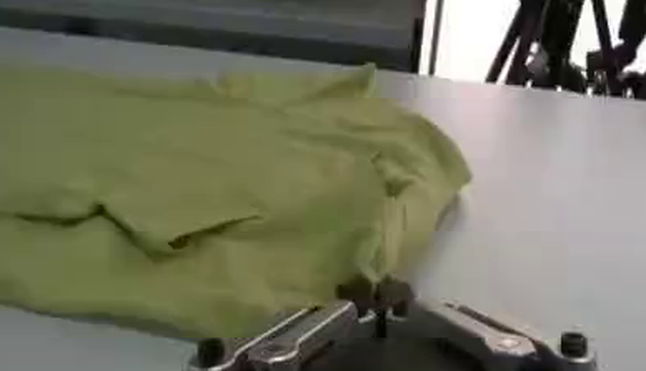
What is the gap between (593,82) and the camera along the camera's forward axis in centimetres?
102.5

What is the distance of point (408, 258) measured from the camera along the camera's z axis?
295 millimetres

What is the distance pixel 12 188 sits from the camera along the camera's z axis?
34.0 cm

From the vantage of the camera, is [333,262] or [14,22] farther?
[14,22]

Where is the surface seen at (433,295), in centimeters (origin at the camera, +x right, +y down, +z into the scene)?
(5.5, 5.4, 27.2)

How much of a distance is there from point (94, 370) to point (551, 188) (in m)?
0.294

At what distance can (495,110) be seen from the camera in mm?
488

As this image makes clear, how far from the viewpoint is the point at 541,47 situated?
96.7 centimetres

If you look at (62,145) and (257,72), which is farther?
(257,72)

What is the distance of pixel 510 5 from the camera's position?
127.6 centimetres

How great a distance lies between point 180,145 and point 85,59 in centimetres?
24.5

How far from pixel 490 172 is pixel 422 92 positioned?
0.159m

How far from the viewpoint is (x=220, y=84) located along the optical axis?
20.51 inches

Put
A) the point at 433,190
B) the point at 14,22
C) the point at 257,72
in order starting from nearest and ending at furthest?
1. the point at 433,190
2. the point at 257,72
3. the point at 14,22

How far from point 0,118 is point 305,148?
24.1 centimetres

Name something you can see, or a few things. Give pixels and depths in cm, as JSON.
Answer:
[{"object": "shirt", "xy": [157, 173], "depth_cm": 36.8}]

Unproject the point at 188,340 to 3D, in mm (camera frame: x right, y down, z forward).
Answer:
(-58, 67, 246)

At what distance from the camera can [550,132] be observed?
1.476 feet
